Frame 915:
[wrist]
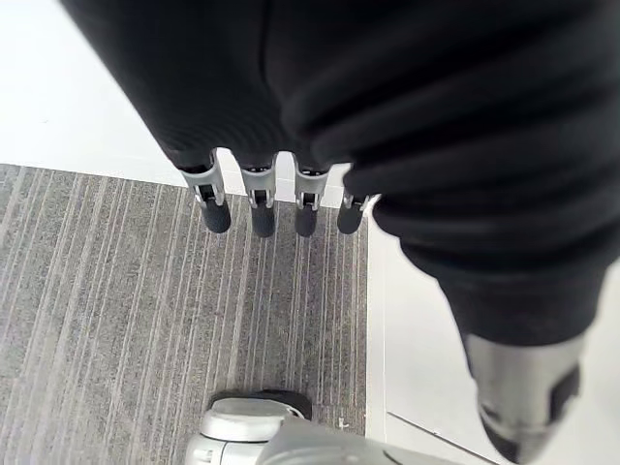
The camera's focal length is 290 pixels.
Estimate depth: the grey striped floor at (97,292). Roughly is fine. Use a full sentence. The depth of the grey striped floor at (97,292) is 21 in.
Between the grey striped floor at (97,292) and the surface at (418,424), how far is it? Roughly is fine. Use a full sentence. The vector from the surface at (418,424) to the grey striped floor at (97,292) has a length of 23 in.
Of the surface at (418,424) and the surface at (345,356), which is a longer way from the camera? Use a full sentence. As for the surface at (418,424) and the surface at (345,356), the farther away is the surface at (345,356).
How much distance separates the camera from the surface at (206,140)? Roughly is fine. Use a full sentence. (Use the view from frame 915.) The surface at (206,140) appears at a camera distance of 3 in.
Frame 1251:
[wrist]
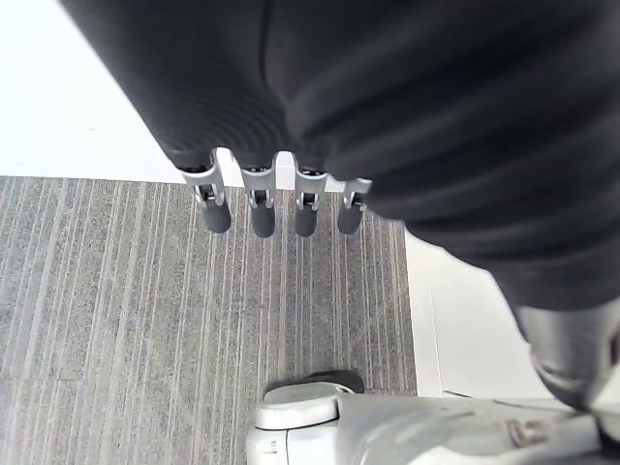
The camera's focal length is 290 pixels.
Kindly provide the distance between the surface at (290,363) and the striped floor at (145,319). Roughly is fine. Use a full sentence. The Euclidean distance from the surface at (290,363) to the striped floor at (145,319) measures 11 in.
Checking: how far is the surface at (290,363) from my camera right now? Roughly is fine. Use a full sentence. The distance between the camera and the surface at (290,363) comes out to 22 in.
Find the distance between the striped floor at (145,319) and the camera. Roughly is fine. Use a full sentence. Measured from the camera, the striped floor at (145,319) is 22 in away.
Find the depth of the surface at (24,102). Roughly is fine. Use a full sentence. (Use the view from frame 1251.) The image puts the surface at (24,102) at a depth of 17 in.
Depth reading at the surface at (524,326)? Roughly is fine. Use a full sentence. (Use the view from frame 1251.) The image puts the surface at (524,326) at a depth of 4 in.
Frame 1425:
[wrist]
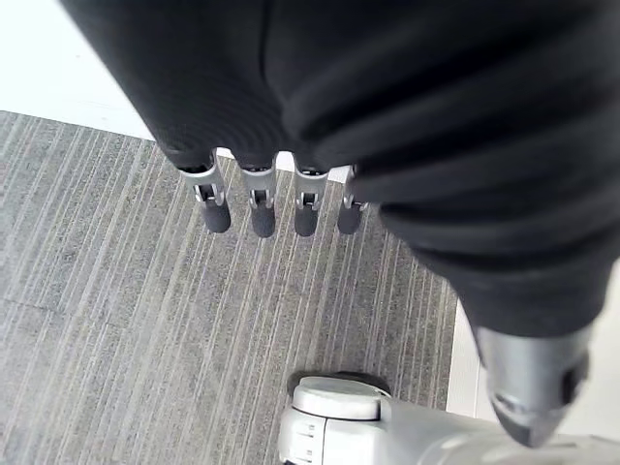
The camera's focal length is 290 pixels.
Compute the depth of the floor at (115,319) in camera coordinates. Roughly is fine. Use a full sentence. The depth at the floor at (115,319) is 22 in.
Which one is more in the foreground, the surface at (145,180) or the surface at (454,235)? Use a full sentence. Of the surface at (145,180) and the surface at (454,235), nearest the camera position is the surface at (454,235).
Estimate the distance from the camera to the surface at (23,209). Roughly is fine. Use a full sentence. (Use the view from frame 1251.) From the look of it, the surface at (23,209) is 23 in from the camera.
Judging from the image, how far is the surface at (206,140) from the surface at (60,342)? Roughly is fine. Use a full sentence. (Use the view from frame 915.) The segment joining the surface at (206,140) and the surface at (60,342) has a length of 25 in.
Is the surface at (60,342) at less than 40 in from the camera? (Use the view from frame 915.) yep
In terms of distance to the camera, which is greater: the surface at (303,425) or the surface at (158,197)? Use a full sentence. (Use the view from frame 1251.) Measured from the camera, the farther of the surface at (303,425) and the surface at (158,197) is the surface at (158,197).
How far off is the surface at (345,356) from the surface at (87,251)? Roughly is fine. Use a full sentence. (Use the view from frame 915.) The segment joining the surface at (87,251) and the surface at (345,356) has a length of 21 in.
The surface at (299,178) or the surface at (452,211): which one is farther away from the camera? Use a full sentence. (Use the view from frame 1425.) Of the surface at (299,178) and the surface at (452,211), the one farther from the camera is the surface at (299,178).
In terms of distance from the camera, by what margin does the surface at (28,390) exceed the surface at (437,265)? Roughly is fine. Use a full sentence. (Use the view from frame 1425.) The surface at (28,390) sits deeper in the scene than the surface at (437,265), by 18 in.
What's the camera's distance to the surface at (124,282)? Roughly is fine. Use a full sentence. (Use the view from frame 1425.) In camera coordinates, the surface at (124,282) has a depth of 22 in.
